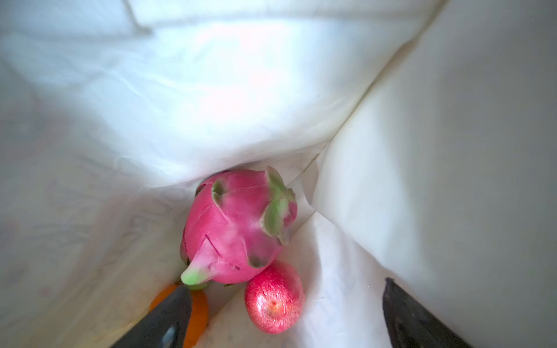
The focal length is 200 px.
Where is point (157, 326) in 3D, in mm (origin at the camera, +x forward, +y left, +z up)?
(70, 45, -49)

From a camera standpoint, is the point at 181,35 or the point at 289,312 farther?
the point at 289,312

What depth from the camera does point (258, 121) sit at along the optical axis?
0.090 metres

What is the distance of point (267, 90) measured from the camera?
0.244 ft

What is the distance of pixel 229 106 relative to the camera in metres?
0.078

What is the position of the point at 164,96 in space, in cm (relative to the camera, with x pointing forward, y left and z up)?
(7.0, 4.3, 2.9)

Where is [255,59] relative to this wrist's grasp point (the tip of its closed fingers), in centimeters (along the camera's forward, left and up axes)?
(-3.1, 0.8, 8.7)

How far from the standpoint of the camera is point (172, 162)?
105 millimetres

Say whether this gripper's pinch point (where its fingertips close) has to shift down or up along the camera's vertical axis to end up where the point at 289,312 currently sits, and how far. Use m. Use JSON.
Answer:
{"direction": "down", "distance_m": 0.056}

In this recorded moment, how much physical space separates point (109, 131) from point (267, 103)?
6.4 centimetres

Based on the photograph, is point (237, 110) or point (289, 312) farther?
point (289, 312)

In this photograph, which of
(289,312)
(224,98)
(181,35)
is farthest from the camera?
(289,312)

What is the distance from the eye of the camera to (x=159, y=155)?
0.098 m

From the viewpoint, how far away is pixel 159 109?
7.4 centimetres

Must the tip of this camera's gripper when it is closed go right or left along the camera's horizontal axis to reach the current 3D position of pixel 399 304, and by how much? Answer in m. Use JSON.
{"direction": "right", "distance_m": 0.048}

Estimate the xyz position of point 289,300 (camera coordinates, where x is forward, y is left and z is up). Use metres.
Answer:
(0.172, -0.006, -0.098)

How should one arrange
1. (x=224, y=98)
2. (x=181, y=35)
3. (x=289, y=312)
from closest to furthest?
1. (x=181, y=35)
2. (x=224, y=98)
3. (x=289, y=312)

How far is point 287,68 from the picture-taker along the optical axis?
6.7 centimetres

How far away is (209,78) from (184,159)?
0.171 ft

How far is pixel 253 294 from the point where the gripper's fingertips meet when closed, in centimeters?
9.6

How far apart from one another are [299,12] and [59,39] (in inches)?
2.40

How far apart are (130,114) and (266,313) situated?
16.9 cm

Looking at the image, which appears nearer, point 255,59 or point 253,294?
point 255,59

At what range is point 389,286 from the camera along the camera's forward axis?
8.8 cm

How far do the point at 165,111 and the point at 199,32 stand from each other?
0.034 m

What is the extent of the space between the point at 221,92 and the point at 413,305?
0.105m

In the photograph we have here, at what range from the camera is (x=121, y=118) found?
0.074m
